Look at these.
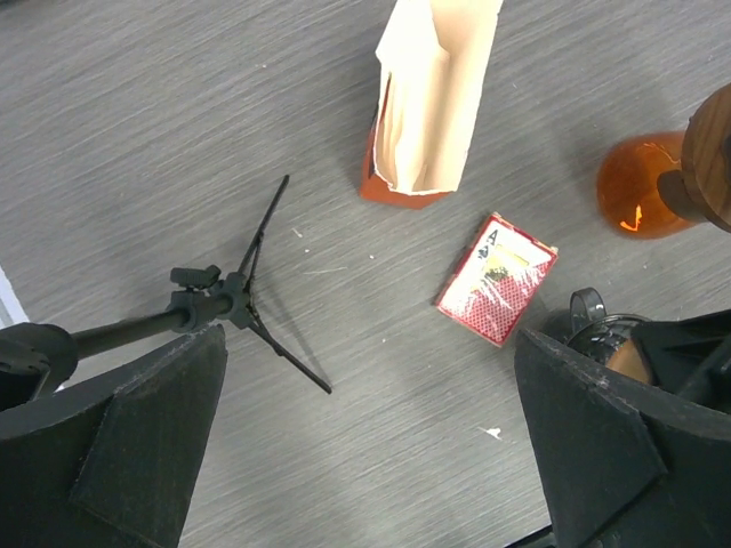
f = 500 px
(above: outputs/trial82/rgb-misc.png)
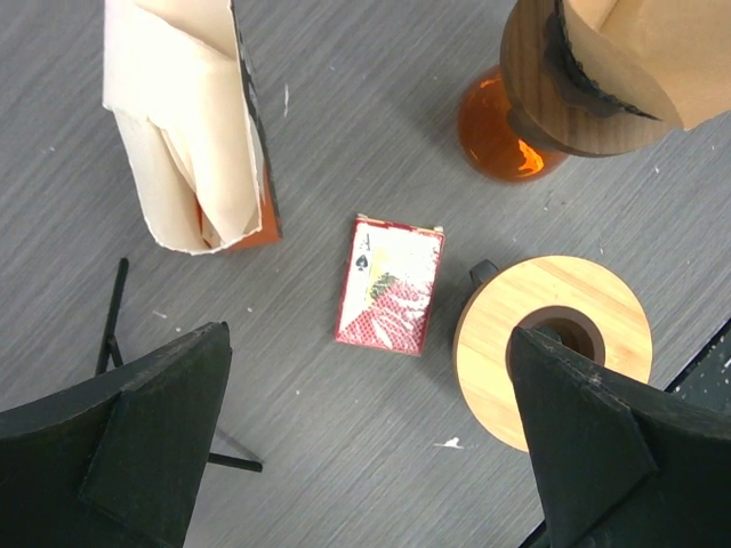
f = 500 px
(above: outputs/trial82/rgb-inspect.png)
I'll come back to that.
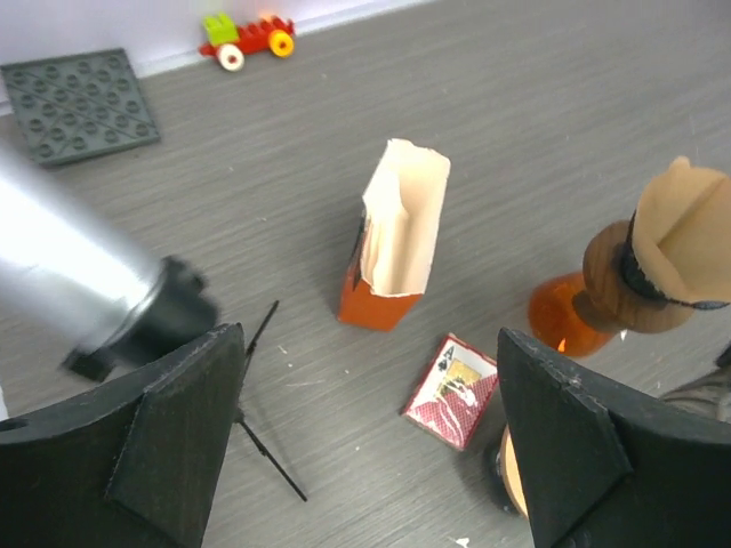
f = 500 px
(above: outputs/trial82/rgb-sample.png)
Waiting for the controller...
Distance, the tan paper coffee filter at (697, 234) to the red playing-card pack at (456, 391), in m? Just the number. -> 0.243
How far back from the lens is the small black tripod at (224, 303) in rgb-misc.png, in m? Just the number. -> 0.352
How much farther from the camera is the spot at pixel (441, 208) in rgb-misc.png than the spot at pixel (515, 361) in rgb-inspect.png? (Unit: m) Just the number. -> 0.284
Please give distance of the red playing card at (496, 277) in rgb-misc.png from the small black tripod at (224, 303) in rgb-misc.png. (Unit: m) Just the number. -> 0.217
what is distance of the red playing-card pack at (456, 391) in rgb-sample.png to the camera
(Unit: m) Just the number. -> 0.474
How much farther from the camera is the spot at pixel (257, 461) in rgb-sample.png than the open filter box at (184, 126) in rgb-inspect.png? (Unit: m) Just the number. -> 0.199
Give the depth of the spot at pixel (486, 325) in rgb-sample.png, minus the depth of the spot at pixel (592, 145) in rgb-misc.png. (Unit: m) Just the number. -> 0.098
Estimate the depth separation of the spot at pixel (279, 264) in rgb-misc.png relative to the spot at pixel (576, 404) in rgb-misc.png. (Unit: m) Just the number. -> 0.328
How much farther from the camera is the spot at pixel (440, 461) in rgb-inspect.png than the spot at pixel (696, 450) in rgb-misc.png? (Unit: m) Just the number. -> 0.323
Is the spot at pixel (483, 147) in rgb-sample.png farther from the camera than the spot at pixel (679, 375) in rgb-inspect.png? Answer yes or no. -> yes
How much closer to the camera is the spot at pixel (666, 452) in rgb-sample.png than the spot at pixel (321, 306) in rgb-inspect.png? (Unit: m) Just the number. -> 0.317
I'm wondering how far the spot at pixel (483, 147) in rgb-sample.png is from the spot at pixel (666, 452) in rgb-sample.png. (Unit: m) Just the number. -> 0.581
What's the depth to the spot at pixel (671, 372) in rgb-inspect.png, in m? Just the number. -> 0.390
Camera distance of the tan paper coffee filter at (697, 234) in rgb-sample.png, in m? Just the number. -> 0.371
